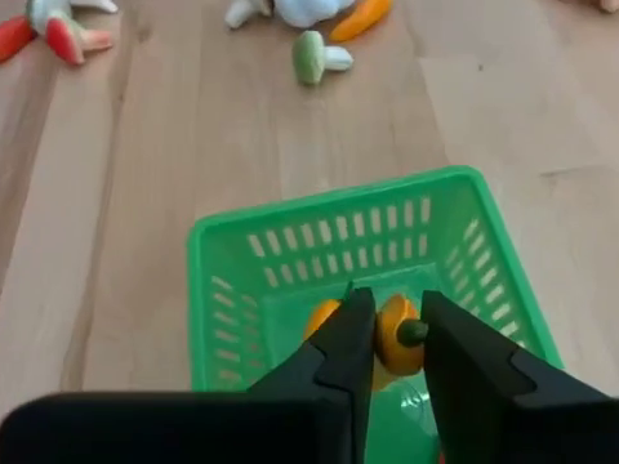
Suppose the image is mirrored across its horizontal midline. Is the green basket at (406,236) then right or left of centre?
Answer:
right
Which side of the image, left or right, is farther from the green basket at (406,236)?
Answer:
left
